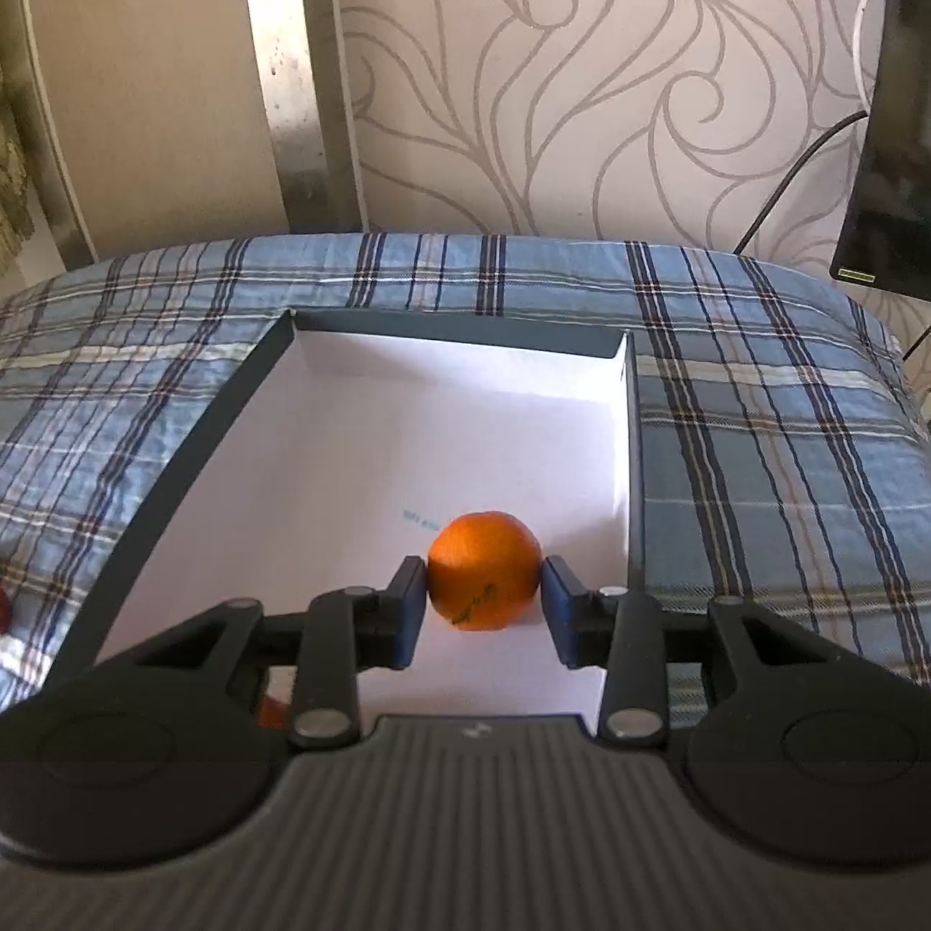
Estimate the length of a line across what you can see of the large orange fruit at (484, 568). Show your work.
Physical span: about 3.2 cm
Edges: (484, 512), (484, 630)
Span in the image = 630 - 512 = 118 px
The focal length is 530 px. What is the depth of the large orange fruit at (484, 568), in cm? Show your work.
Distance = focal length * physical span / span in the image = 530 * 3.2 / 118 = 14.4 cm
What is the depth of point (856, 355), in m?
0.277
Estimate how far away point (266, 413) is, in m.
0.237
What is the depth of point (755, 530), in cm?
19.9
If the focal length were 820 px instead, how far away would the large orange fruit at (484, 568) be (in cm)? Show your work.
Distance = focal length * physical span / span in the image = 820 * 3.2 / 118 = 22.2 cm
